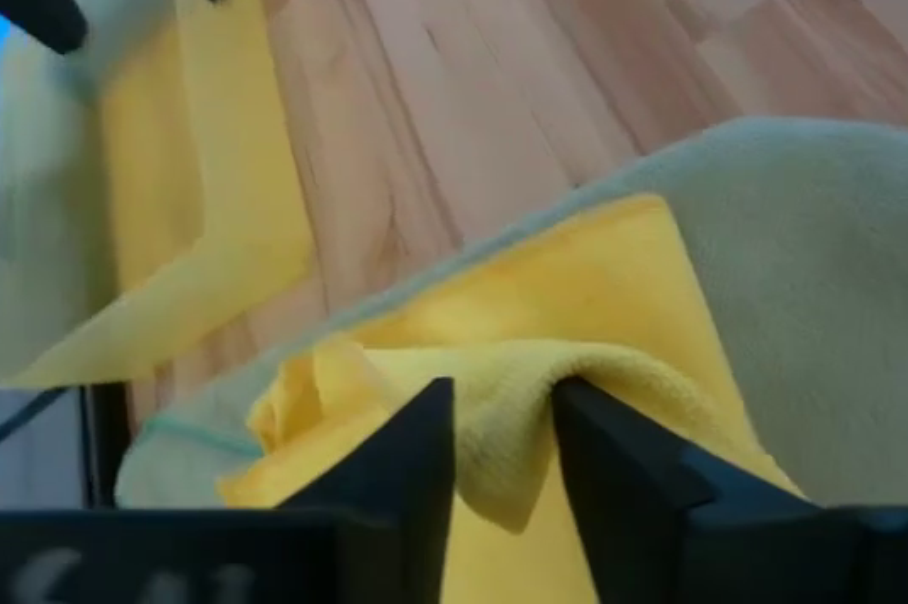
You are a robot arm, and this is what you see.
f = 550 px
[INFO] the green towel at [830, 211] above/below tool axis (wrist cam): 0.027 m up
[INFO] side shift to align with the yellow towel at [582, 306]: 0.030 m to the right
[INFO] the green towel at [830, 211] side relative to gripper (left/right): Right
